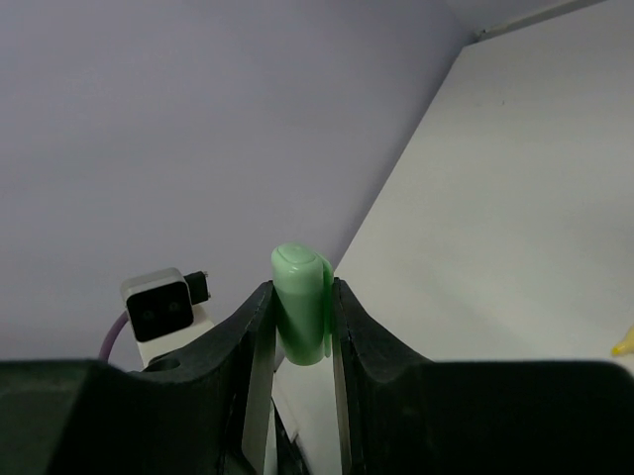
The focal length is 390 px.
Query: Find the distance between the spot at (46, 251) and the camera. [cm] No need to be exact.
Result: 56 centimeters.
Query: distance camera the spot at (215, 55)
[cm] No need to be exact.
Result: 59 centimeters.
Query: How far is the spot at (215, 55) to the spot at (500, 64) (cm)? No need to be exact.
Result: 43 centimeters.
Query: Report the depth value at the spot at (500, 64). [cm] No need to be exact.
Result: 59 centimeters.
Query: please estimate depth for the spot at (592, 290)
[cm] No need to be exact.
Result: 33 centimeters.
